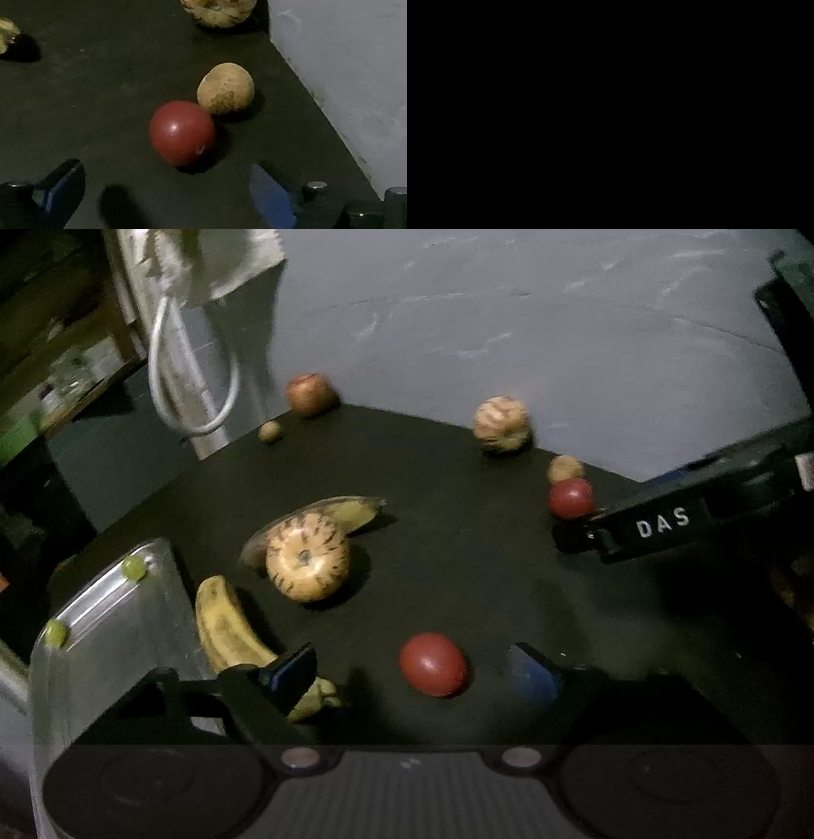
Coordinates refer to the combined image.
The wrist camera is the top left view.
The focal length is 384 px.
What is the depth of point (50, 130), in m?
0.22
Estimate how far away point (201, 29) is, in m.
0.27
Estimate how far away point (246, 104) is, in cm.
19.7
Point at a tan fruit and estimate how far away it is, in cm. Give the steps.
Position in the image: (225, 88)
Edge pixels: (196, 93), (254, 83)
Size in the image = √((254 - 196)² + (93 - 83)²) = 59 px
Real size ≈ 3.1 cm
Depth = focal length · real size / size in the image = 384 · 3.1 / 59 = 20.2 cm
